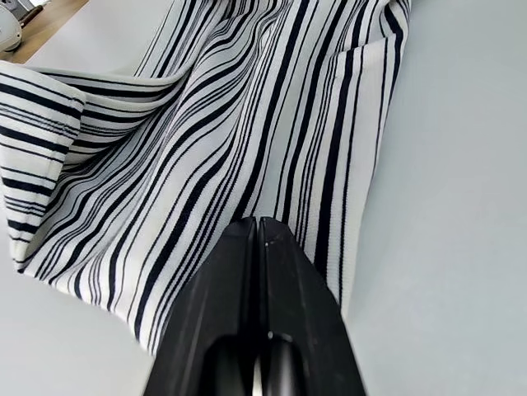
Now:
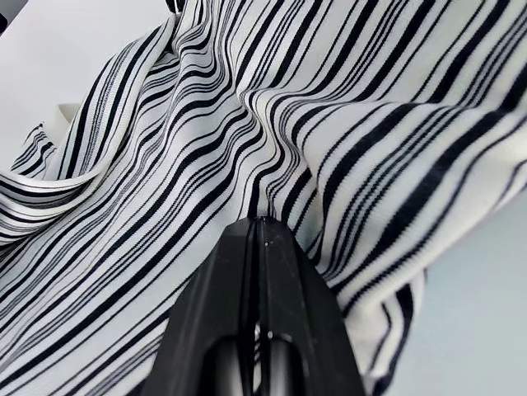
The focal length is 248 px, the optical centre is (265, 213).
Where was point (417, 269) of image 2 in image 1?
moved
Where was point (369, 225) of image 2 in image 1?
moved
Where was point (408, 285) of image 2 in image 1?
moved
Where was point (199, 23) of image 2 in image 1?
out of view
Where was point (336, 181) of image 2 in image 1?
moved
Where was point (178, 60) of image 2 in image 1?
out of view
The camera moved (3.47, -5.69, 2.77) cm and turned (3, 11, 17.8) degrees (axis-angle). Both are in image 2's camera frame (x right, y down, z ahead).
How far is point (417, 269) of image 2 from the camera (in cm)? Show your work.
In image 1: it moved, so can't triangulate
Depth ≈ 5.8 cm
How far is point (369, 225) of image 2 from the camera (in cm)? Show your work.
In image 1: it moved, so can't triangulate
Depth ≈ 6.3 cm
